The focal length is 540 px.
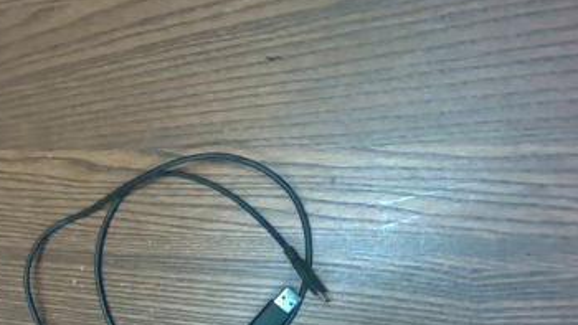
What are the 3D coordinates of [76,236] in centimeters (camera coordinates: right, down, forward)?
(-15.0, 5.3, 36.1)

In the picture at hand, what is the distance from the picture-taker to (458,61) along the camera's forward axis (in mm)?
351

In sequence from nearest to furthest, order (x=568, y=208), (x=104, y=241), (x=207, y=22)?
(x=568, y=208) → (x=104, y=241) → (x=207, y=22)

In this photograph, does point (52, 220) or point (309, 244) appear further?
point (52, 220)

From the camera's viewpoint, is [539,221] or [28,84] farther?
[28,84]

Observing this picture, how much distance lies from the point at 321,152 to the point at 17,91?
0.240 meters

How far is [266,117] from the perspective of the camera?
0.360m

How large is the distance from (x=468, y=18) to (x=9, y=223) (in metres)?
0.345

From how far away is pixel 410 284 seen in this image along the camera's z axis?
1.071ft

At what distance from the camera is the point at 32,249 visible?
1.184 ft

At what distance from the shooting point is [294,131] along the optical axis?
1.167ft

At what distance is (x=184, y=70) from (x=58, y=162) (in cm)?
11.5

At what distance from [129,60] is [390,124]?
19.0cm

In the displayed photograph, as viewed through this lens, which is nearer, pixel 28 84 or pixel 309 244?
pixel 309 244

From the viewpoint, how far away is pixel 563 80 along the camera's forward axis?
33.9cm

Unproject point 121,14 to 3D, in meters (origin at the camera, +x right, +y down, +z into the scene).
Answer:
(-0.127, -0.113, 0.394)

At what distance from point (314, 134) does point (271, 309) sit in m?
0.114

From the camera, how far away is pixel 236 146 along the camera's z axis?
14.15 inches

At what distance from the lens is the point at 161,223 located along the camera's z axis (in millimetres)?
355

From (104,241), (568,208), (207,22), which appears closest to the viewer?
(568,208)

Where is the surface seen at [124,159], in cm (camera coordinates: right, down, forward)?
(-11.7, -0.3, 36.9)

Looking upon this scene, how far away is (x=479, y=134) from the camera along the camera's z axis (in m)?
0.339

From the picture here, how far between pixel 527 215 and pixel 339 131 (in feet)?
0.385
